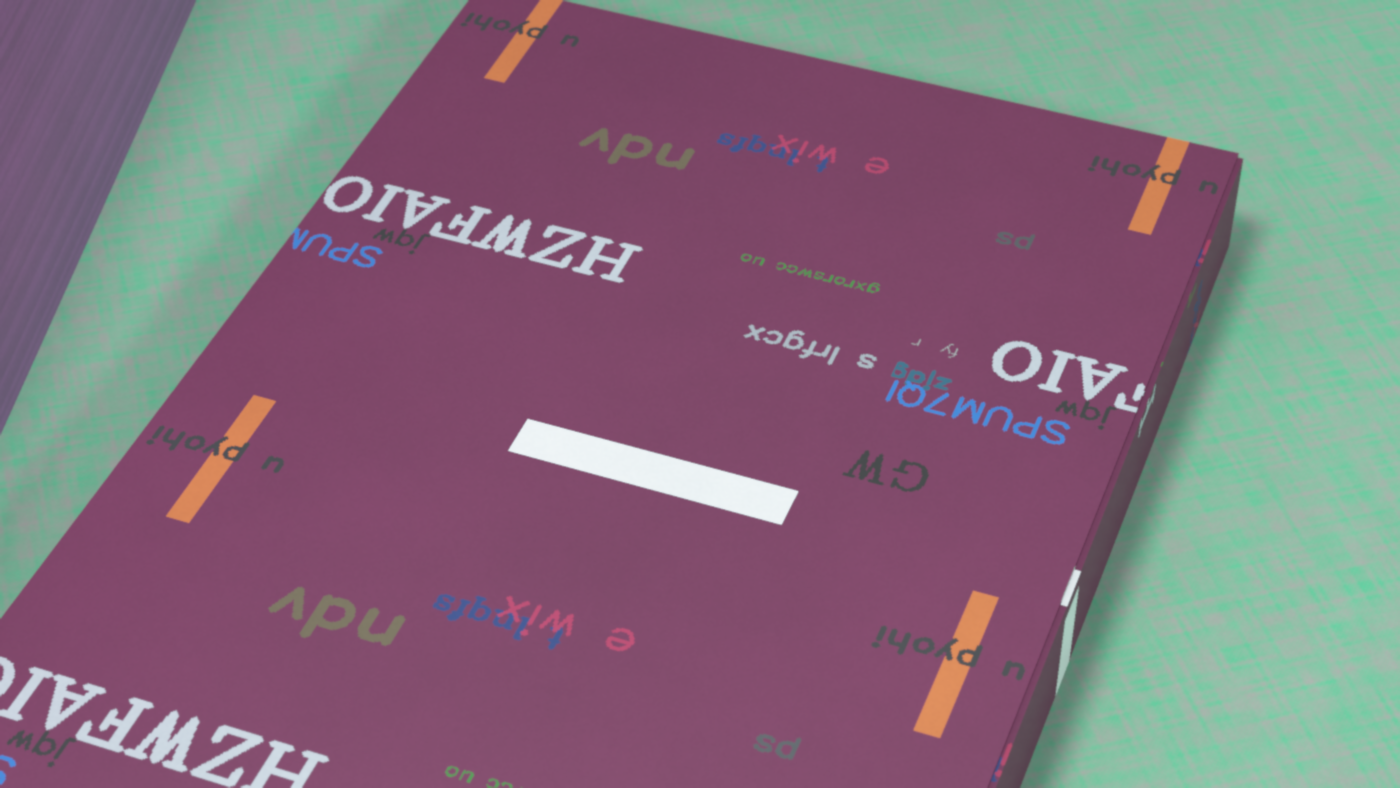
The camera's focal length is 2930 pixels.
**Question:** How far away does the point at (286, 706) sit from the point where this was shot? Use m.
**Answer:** 0.444

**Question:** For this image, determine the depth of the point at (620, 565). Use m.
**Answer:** 0.466

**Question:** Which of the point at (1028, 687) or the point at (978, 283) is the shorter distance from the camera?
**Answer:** point at (1028, 687)

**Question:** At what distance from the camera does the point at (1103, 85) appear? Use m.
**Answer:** 0.597

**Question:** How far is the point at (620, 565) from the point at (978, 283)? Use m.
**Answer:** 0.093

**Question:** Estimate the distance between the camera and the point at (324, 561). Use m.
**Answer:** 0.466

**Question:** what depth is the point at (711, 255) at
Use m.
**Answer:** 0.522

